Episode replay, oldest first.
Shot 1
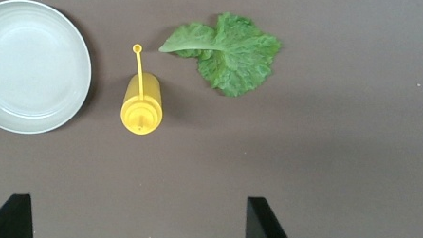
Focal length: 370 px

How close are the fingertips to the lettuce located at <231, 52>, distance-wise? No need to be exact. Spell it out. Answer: thirty-nine centimetres
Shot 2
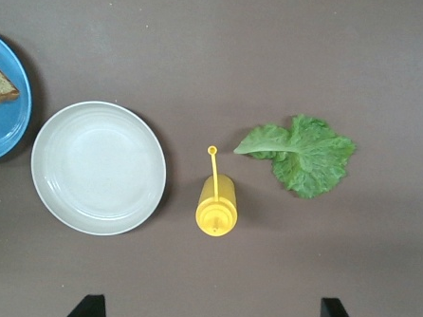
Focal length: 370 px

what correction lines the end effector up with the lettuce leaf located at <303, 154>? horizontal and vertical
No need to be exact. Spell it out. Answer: right by eleven centimetres, then up by four centimetres
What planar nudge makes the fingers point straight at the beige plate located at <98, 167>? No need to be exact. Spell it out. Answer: left by twenty centimetres, then up by two centimetres
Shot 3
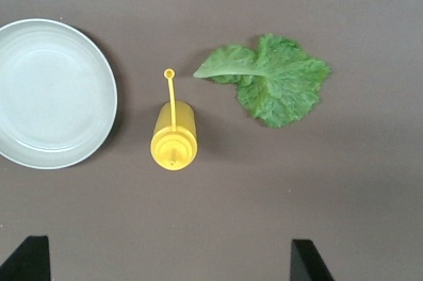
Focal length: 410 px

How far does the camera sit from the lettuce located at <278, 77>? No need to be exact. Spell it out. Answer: fifty-three centimetres
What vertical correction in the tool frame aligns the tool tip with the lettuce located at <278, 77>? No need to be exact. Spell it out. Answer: up by four centimetres
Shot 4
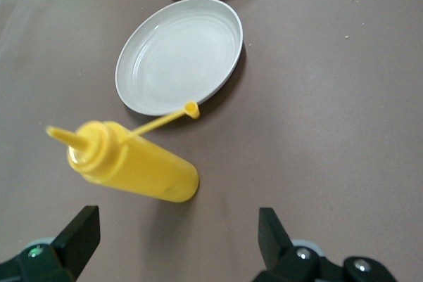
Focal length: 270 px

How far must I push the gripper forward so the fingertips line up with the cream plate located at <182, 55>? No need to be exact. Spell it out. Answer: twenty-five centimetres
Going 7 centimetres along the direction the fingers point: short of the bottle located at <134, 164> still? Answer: no
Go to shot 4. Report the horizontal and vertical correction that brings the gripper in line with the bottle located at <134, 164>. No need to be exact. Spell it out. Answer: left by four centimetres, then up by two centimetres
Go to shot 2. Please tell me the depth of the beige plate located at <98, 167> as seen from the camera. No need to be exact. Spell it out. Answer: fifty-five centimetres
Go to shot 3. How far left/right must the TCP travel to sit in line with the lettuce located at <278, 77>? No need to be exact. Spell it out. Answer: right by eleven centimetres
